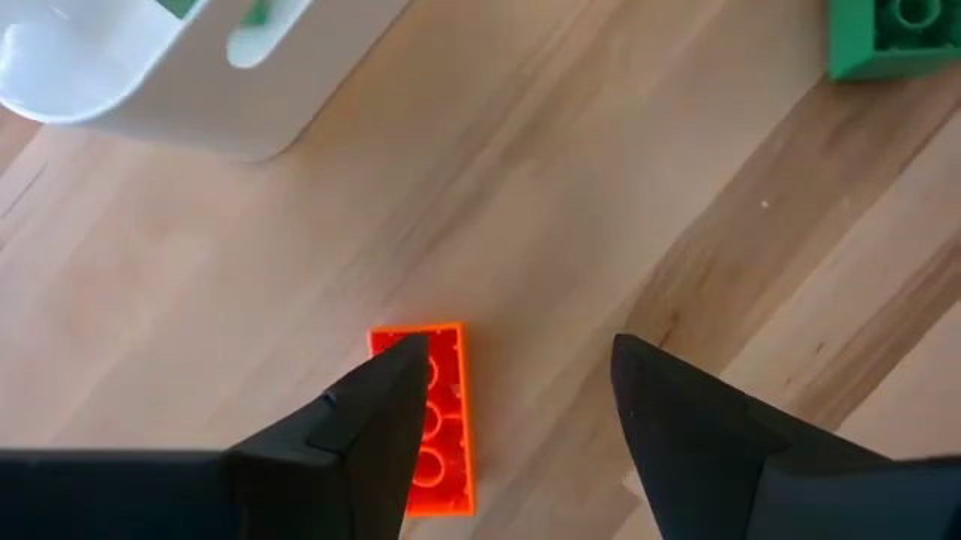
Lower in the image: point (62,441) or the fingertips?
point (62,441)
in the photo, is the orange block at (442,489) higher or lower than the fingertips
lower
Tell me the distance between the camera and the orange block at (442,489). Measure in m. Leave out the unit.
0.164
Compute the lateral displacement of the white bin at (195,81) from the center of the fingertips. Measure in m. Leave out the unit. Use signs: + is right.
-0.084
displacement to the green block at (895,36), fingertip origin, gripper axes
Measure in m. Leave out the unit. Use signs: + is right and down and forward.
[0.121, -0.074, 0.074]
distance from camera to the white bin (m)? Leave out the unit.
0.123
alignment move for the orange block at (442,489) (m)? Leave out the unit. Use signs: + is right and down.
[-0.024, 0.069]
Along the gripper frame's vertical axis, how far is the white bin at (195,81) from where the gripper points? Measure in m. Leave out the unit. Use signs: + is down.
-0.060
